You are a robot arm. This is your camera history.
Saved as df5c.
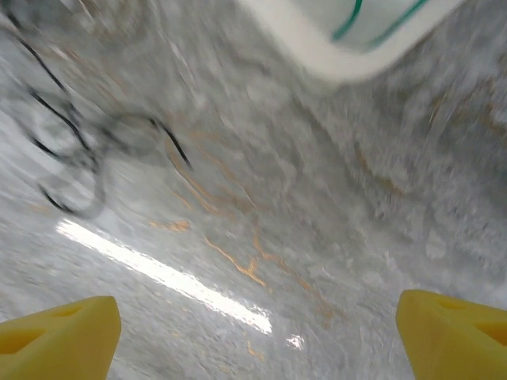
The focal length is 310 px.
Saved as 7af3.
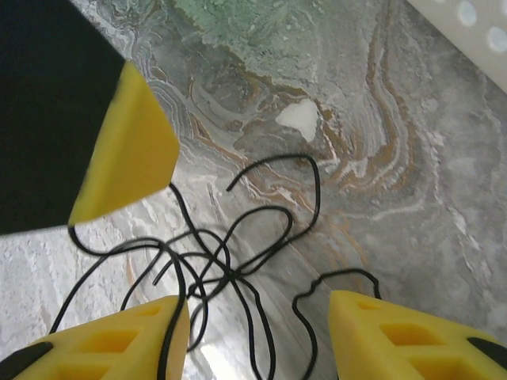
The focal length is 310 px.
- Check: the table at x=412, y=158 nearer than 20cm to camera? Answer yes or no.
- Yes.
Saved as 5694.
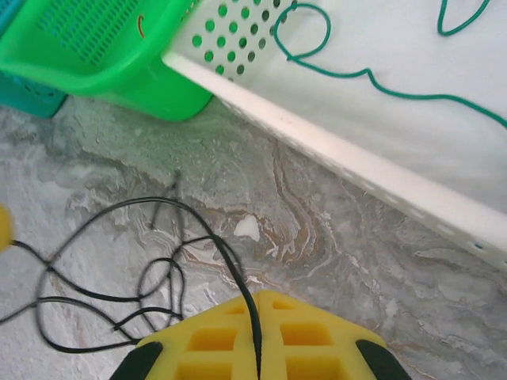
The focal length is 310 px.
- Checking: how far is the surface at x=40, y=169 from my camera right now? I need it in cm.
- The depth is 38.1cm.
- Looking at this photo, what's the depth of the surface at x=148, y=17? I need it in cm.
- The camera is 39.9cm from the surface at x=148, y=17.
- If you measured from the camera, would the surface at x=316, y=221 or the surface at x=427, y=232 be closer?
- Pretty sure it's the surface at x=427, y=232.
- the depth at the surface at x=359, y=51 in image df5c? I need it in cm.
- Roughly 16.0cm.
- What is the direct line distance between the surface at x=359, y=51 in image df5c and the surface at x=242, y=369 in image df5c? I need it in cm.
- Approximately 19.0cm.
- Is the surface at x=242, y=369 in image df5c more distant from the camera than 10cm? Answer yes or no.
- Yes.
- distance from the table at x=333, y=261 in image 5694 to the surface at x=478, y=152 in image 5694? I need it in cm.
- Looks like 10.4cm.
